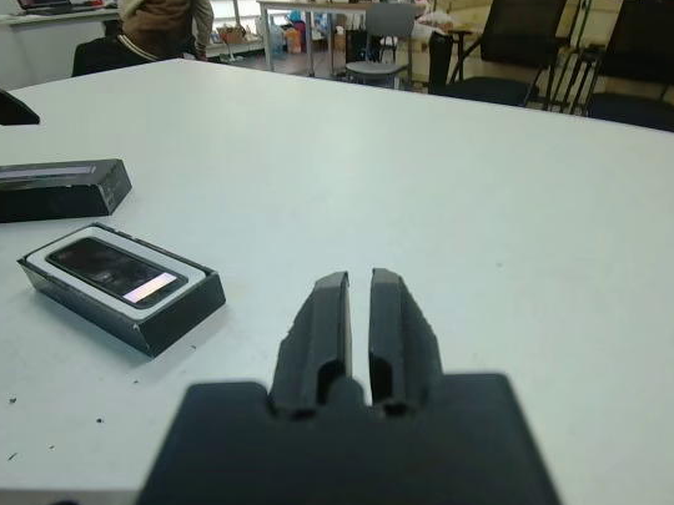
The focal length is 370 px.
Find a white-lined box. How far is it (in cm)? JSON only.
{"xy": [179, 317], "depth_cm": 18.8}
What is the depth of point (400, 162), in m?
0.417
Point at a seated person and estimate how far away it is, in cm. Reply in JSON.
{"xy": [166, 6], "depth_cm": 185.0}
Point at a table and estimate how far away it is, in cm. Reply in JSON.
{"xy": [546, 200], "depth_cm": 35.3}
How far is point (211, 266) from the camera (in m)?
0.245
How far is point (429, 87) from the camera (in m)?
2.536
